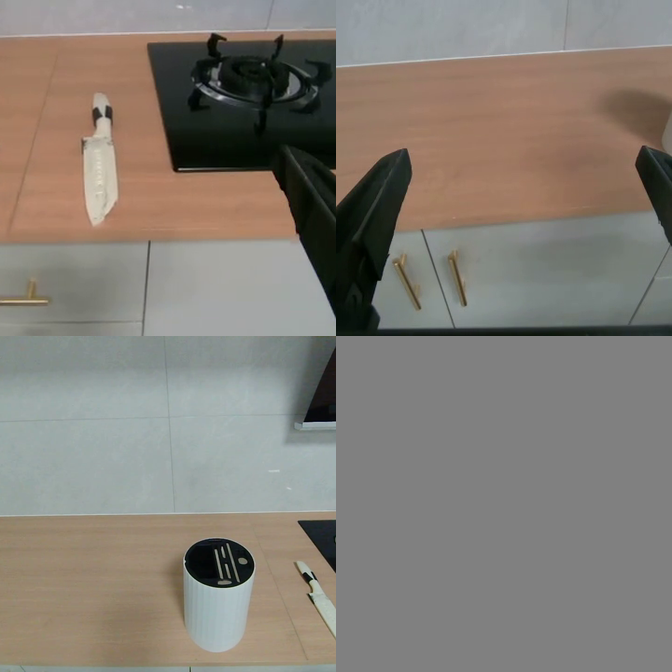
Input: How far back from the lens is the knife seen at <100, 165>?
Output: Approximately 473 millimeters.
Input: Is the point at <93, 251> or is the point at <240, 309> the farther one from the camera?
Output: The point at <240, 309>.
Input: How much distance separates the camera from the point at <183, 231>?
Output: Approximately 431 millimeters.
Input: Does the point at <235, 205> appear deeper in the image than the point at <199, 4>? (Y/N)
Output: N.
